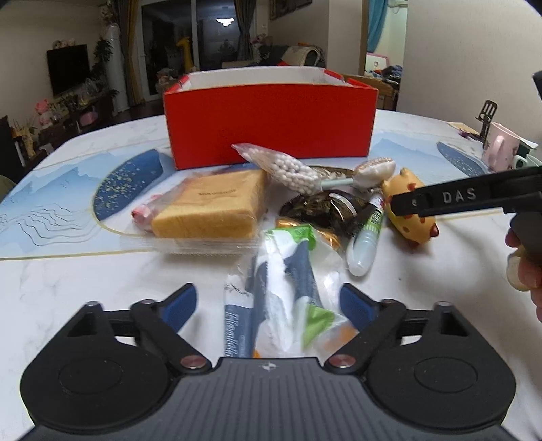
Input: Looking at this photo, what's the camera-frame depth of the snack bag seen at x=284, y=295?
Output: 12.7 cm.
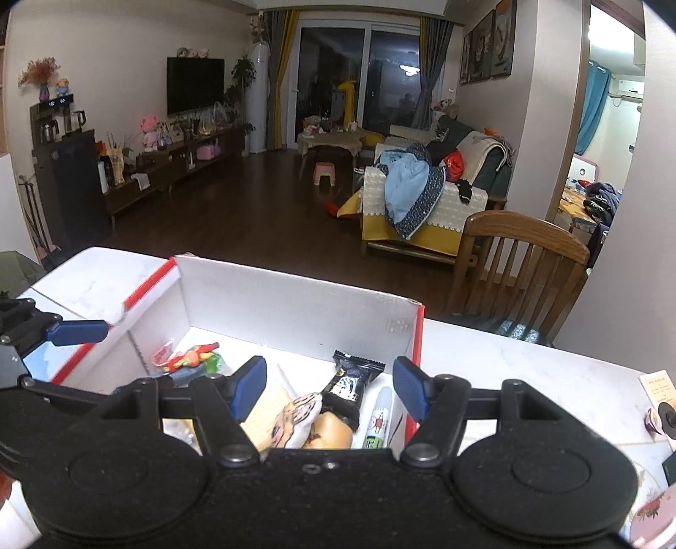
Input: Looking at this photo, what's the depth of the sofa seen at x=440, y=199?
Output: 155.8 cm.
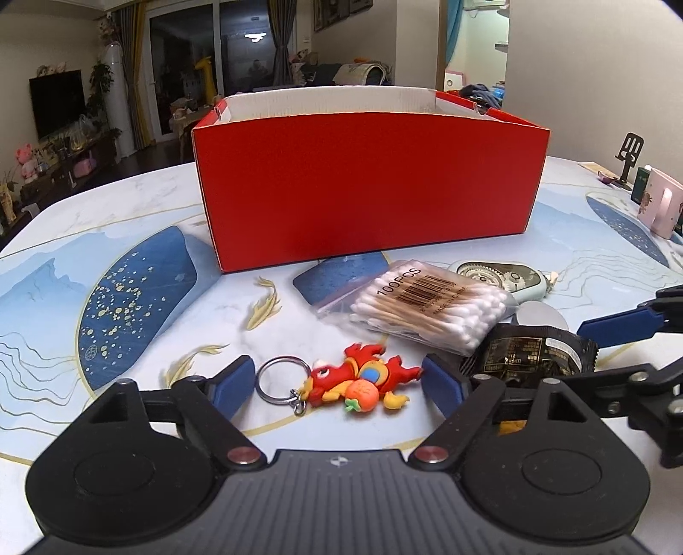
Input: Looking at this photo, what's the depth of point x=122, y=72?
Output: 281.2 cm.
